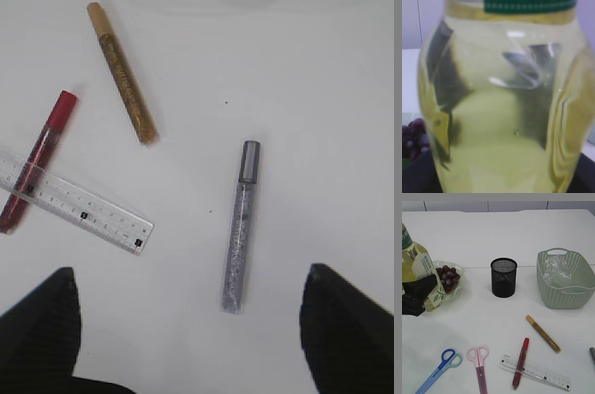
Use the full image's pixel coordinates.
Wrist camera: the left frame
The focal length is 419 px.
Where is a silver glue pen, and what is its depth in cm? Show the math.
Pixel: (240, 227)
Endpoints: (230, 312), (250, 141)
Apparent size = √((250 − 230)² + (312 − 141)²) = 172 px
Real size ≈ 12.9 cm
Depth = focal length × real size / apparent size = 419 × 12.9 / 172 = 31.4 cm
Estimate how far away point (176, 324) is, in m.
0.33
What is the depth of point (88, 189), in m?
0.35
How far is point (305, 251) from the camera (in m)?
0.31
